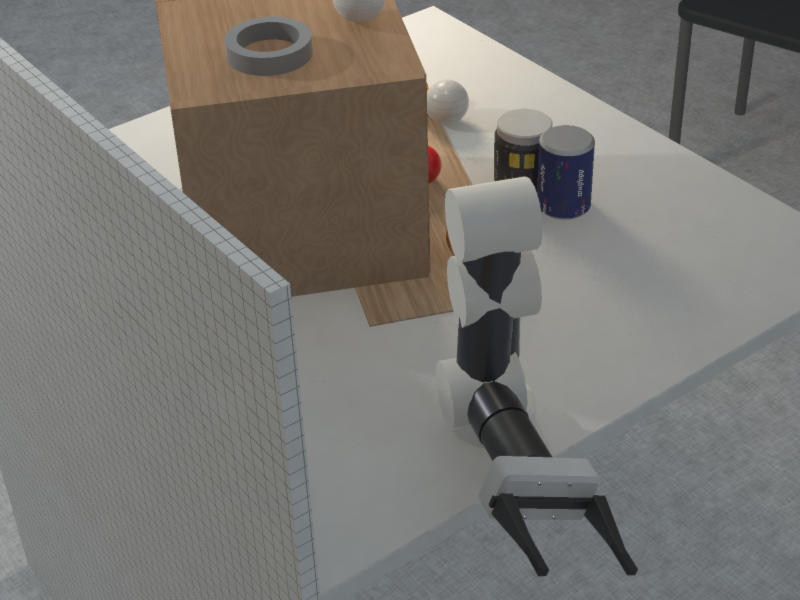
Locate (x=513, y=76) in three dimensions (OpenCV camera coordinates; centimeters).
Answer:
(18.0, -35.4, 226.7)

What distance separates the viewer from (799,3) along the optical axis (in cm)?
313.6

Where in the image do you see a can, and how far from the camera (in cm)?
(565, 171), 190.2 cm

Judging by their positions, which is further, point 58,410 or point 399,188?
point 58,410

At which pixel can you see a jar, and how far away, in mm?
[519,144], 1952 mm

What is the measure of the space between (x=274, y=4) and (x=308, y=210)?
0.28 meters

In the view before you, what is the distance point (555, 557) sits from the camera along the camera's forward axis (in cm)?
251.1

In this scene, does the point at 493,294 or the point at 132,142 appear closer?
the point at 493,294

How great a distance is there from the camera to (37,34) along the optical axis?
4.11m

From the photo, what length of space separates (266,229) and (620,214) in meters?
0.51

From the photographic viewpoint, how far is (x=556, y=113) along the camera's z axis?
217.5cm

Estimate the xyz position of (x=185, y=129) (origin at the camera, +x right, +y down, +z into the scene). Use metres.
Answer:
(-0.248, -0.197, 1.656)

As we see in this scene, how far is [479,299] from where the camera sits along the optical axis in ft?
4.87

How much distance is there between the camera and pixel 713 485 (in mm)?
2636

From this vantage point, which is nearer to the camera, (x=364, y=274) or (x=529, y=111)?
(x=364, y=274)

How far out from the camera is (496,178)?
2013mm

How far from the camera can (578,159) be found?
6.208ft

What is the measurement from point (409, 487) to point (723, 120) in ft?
7.61

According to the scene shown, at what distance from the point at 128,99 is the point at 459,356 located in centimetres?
247.3
